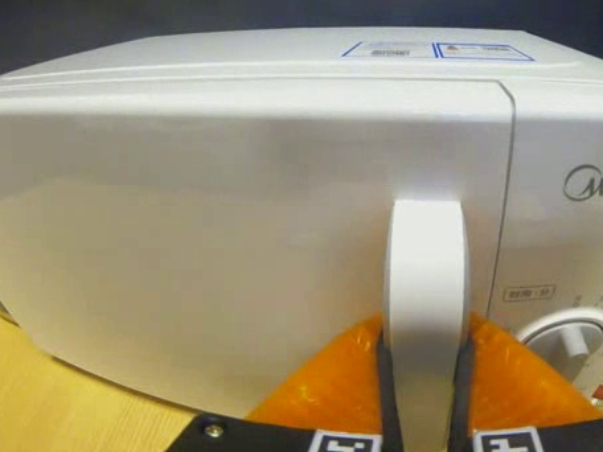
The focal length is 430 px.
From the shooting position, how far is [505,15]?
0.35 metres

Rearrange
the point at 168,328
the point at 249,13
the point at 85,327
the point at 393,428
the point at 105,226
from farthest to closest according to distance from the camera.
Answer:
the point at 249,13
the point at 85,327
the point at 168,328
the point at 105,226
the point at 393,428

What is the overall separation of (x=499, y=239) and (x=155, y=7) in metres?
0.53

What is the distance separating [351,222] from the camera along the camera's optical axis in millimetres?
122

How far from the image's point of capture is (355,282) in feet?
0.44

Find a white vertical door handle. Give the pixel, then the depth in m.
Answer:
(426, 291), 0.105 m

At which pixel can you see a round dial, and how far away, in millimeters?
[569,339], 130 millimeters

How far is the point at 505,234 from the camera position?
115mm

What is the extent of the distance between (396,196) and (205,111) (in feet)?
0.19

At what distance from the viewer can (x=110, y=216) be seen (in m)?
0.15

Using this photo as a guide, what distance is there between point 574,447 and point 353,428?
46mm

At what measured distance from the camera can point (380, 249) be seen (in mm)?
126

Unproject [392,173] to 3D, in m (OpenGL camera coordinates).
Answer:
(0.023, 0.015, -0.110)

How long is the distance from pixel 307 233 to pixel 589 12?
16.67 inches

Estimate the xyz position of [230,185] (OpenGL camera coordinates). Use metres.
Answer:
(-0.021, 0.013, -0.124)

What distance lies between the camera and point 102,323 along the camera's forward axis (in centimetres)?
19.9

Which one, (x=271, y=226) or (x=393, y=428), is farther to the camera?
(x=271, y=226)

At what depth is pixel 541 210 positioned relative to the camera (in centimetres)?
10.8

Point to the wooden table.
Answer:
(4,410)

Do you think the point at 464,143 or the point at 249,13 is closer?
the point at 464,143

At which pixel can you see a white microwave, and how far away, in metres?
[255,185], 0.122 metres
